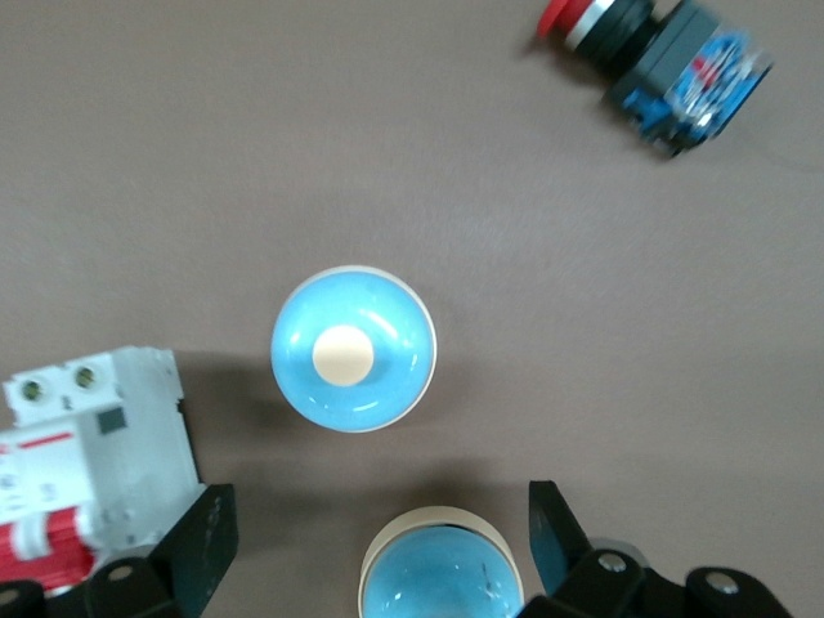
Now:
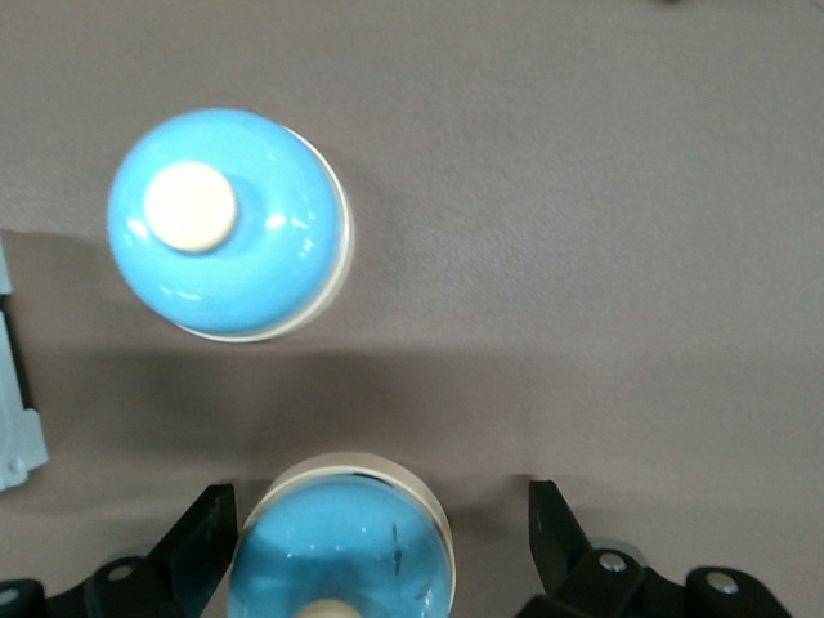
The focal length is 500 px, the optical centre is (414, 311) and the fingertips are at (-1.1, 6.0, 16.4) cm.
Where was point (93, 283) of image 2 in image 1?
[242, 388]
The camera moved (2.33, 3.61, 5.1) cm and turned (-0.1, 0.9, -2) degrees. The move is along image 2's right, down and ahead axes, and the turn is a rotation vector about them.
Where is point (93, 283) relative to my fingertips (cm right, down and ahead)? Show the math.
Match in image 1: (242, 388)
Lens distortion: small
Without the rotation = (242, 388) rotated by (0.1, -0.9, 2) degrees = (231, 381)
Parallax in x = 231 - 93 = 138 px
Pixels from centre = 231 - 414 = -183 px
Depth = (focal length * move right - pixels from centre * move ahead) / parallax = (500 * 2.33 - (-183) * 5.1) / 138 = (1165 - (-933.3)) / 138 = 2098.3 / 138 = 15.2 cm
Right of the camera = (x - centre x) * depth / focal length = (93 - 414) * 15.2 / 500 = -9.8 cm
Down from the camera = (y - centre y) * depth / focal length = (283 - 311) * 15.2 / 500 = -0.9 cm
From the fingertips = (right, down, depth) - fingertips = (-9.8, -0.9, 15.2) - (-1.1, 6.0, 16.4) = (-8.7, -6.9, -1.2) cm
If I closed now, would that point be between the fingertips? no
